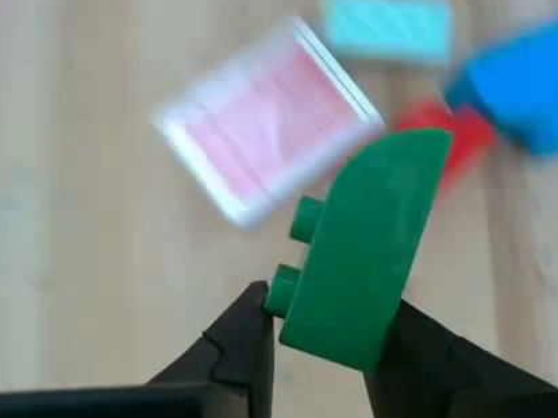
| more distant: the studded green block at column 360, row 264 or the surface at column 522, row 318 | The surface at column 522, row 318. |
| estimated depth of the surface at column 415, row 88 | 9.3 in. |
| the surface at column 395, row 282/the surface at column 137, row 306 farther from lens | The surface at column 137, row 306. |
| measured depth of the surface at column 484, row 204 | 9.0 in. |
